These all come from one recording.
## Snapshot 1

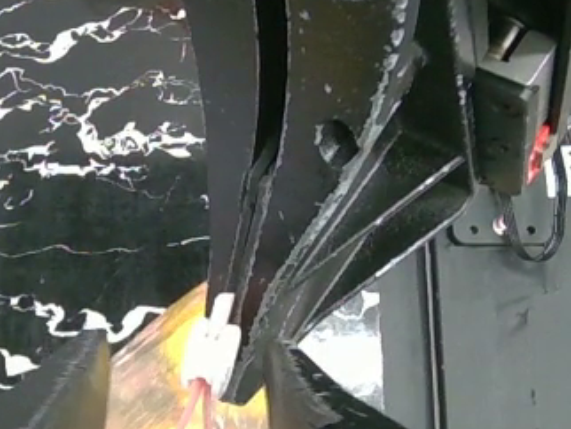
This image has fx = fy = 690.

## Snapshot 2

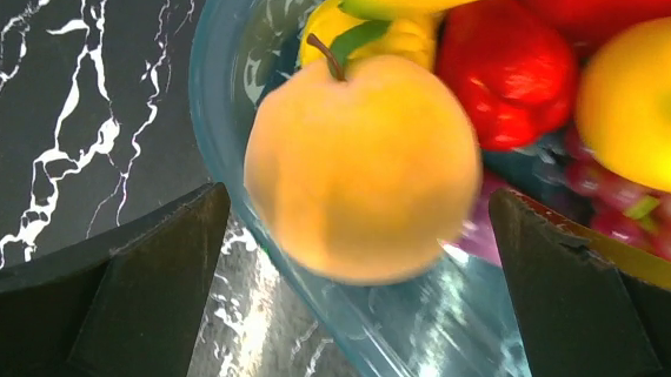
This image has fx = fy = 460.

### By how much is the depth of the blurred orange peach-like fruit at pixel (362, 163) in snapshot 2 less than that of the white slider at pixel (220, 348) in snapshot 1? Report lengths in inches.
1.0

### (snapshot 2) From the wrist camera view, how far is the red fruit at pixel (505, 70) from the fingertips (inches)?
3.0

